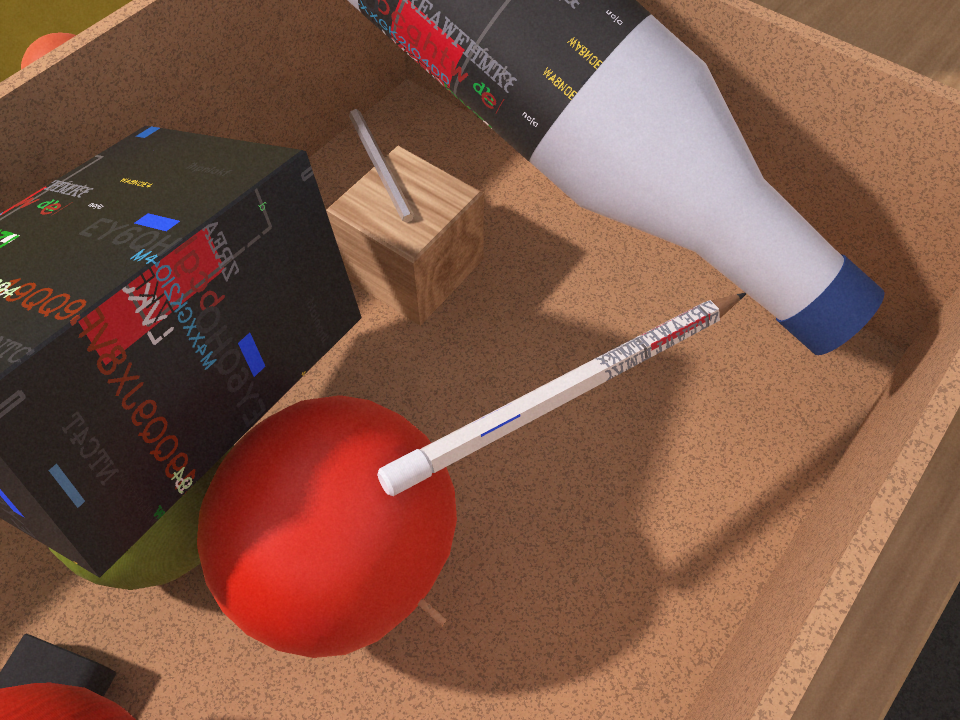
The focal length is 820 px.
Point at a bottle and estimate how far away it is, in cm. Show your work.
Pixel: (634, 141)
Edge pixels: (573, 199), (698, 58)
Size in the image = √((698 - 573)² + (199 - 58)²) = 188 px
Real size ≈ 5.7 cm
Depth = focal length · real size / size in the image = 820 · 5.7 / 188 = 24.9 cm
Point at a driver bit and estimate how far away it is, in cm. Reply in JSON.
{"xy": [381, 166], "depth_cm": 34.6}
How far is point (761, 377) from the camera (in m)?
0.351
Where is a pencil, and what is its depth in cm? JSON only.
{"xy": [548, 397], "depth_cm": 24.5}
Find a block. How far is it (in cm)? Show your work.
Pixel: (415, 247)
Edge pixels: (358, 181), (462, 280)
Size in the image = √((462 - 358)² + (280 - 181)²) = 144 px
Real size ≈ 6.3 cm
Depth = focal length · real size / size in the image = 820 · 6.3 / 144 = 35.9 cm
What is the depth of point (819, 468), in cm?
32.9
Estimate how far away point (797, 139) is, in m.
0.318
